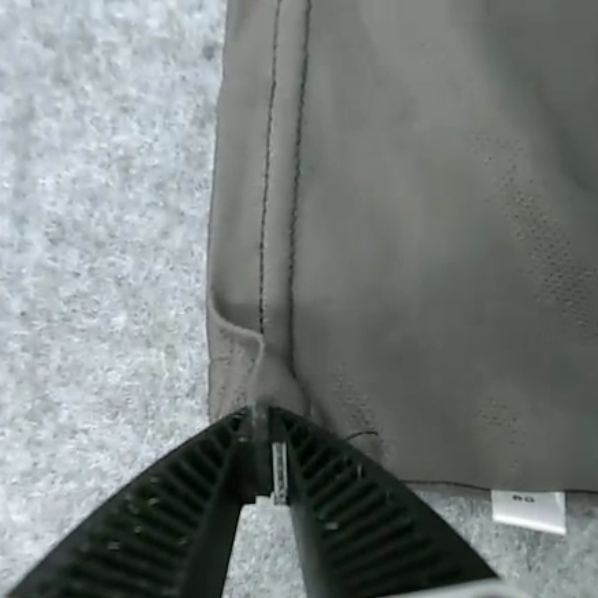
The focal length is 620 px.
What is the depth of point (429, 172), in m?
0.14
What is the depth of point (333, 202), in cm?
13.8
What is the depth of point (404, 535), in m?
0.09
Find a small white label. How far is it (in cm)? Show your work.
Position in the image: (530, 508)
Edge pixels: (491, 511), (564, 513)
Apparent span = sqrt((564 - 491)**2 + (513 - 511)**2) = 73 px
Physical span ~ 1.7 cm
Depth = focal length * physical span / apparent span = 620 * 1.7 / 73 = 14.4 cm
